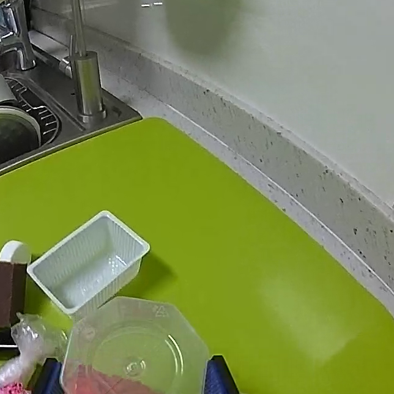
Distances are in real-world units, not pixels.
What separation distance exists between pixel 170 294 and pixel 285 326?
9.6cm

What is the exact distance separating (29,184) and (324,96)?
0.308 m

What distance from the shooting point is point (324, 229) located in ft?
1.182

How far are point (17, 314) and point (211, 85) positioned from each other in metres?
0.332

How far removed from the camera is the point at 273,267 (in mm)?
319

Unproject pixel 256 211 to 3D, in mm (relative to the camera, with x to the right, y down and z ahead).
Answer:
(58, 13, 368)

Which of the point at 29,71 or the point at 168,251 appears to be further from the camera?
the point at 29,71

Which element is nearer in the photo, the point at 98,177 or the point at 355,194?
the point at 355,194

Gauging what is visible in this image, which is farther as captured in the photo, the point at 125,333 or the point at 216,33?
the point at 216,33

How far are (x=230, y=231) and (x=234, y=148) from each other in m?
0.127

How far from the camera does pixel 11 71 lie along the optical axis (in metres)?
0.637

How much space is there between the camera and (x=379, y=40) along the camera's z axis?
0.825 feet

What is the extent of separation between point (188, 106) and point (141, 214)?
0.615ft

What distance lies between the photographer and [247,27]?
35.6 centimetres

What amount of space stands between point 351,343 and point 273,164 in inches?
7.79

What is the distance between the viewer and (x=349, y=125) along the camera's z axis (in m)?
0.310

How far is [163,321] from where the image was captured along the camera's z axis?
0.108m

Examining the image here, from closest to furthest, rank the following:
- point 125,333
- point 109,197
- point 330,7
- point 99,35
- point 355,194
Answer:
point 125,333 < point 330,7 < point 355,194 < point 109,197 < point 99,35

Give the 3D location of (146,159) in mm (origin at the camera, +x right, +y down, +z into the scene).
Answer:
(-56, -42, 415)

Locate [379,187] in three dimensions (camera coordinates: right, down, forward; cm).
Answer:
(16.1, -1.5, 30.5)

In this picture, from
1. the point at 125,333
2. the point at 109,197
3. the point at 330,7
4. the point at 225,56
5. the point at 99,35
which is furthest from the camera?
the point at 99,35

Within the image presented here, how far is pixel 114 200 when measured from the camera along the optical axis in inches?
14.33

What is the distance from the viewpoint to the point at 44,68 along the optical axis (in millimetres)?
633
